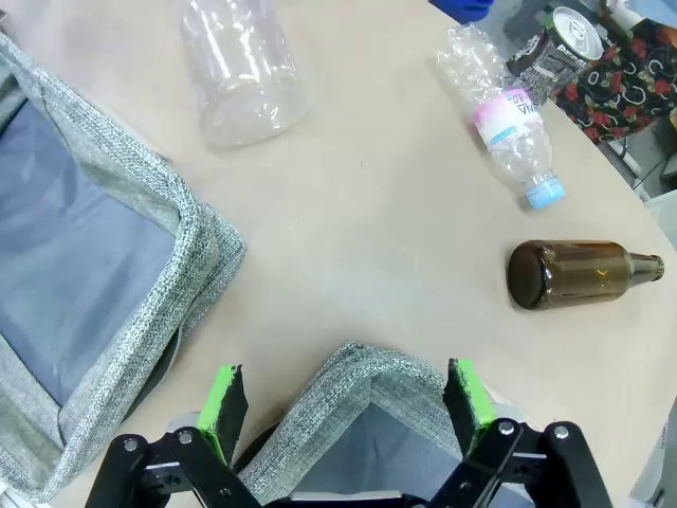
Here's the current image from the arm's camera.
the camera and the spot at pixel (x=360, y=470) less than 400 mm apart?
yes

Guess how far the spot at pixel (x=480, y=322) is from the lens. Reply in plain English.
The z-distance from the camera to the spot at pixel (x=480, y=322) is 28.3 cm.

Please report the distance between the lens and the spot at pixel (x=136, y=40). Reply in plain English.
The distance from the camera to the spot at pixel (x=136, y=40) is 27.6 cm.

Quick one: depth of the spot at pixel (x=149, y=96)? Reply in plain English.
The spot at pixel (x=149, y=96) lies at roughly 27.1 cm from the camera.

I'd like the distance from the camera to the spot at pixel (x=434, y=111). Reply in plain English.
Along the camera's viewing axis, the spot at pixel (x=434, y=111) is 30.7 cm out.

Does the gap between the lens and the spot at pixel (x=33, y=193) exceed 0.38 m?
no

